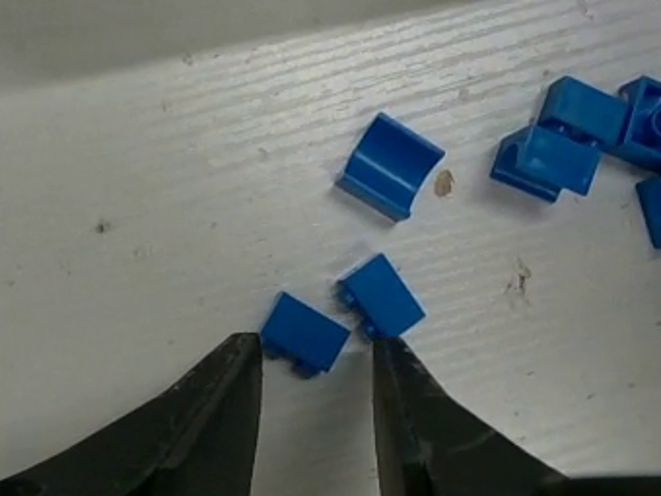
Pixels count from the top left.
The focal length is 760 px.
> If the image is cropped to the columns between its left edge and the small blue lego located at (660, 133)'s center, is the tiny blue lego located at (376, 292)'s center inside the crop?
yes
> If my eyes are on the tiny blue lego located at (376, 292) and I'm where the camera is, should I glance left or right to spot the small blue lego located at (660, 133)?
right
